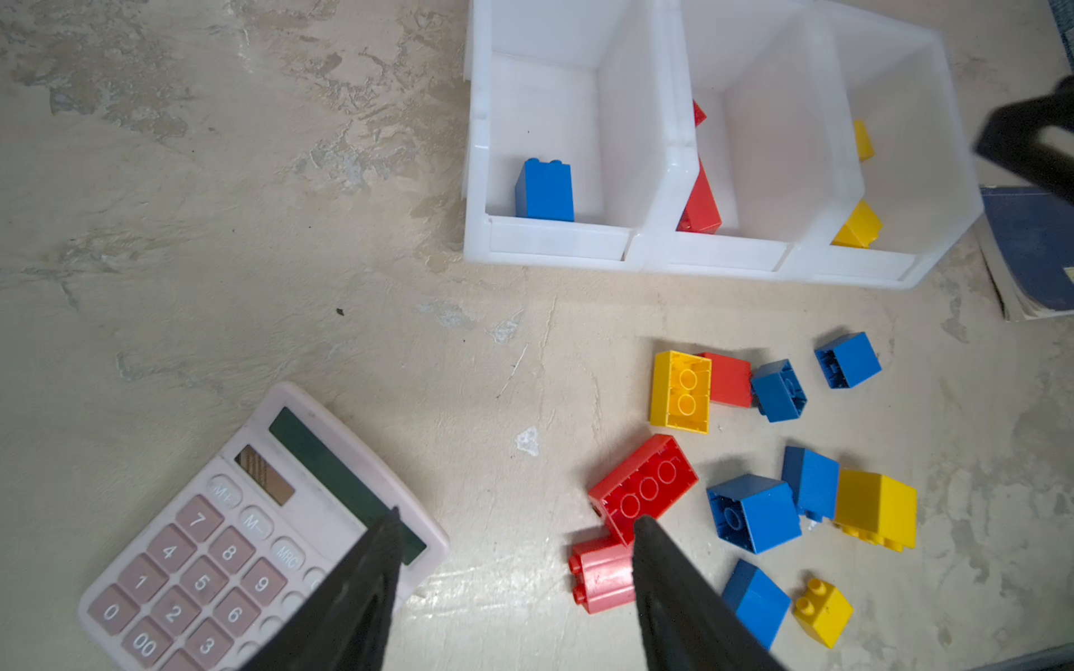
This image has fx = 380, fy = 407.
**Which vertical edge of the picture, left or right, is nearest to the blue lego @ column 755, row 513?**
Right.

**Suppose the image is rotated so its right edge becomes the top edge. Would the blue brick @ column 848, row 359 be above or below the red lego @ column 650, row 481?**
Above.

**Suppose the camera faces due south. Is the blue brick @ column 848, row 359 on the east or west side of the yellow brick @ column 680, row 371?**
West.

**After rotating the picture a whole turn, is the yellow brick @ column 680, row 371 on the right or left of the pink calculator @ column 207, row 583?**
Right.

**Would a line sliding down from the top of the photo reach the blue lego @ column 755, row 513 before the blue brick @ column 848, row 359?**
No.

